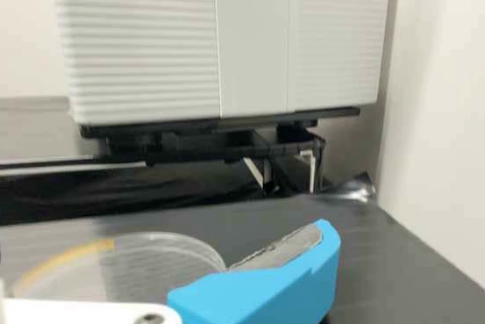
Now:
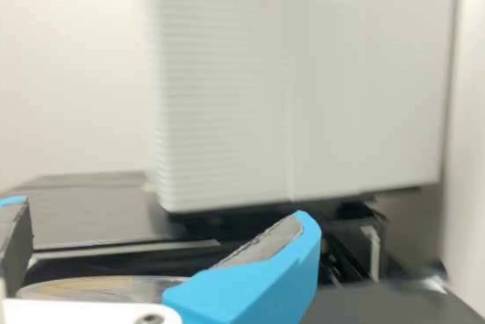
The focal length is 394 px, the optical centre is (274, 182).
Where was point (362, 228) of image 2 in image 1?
[301, 152]
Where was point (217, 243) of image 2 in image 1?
[146, 165]
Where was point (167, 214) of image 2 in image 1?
[81, 128]
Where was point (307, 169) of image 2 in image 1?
[239, 84]
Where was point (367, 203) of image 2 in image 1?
[308, 127]
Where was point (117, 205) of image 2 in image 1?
[42, 130]
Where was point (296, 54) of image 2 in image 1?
out of view
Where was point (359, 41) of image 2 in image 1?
out of view
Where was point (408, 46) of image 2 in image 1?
out of view
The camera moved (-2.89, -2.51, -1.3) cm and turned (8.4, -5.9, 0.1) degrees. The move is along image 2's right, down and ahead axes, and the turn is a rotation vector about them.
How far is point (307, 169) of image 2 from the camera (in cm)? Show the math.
Match in image 1: (239, 84)
Lens distortion: small
Corrected for the turn = (239, 84) rotated by (-8.4, 5.9, -0.1) degrees = (280, 144)
Disparity in x = 280 - 307 = -27 px
Pixels from centre = 280 - 274 = 6 px
Depth = (focal length * move right - pixels from centre * move ahead) / disparity = (394 * (-2.89) - 6 * (-1.3)) / (-27) = (-1138.66 - (-7.8)) / (-27) = -1130.86 / (-27) = 41.9 cm
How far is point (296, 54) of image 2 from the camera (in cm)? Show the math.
Match in image 1: out of view, so can't triangulate
Estimated depth: about 38.2 cm
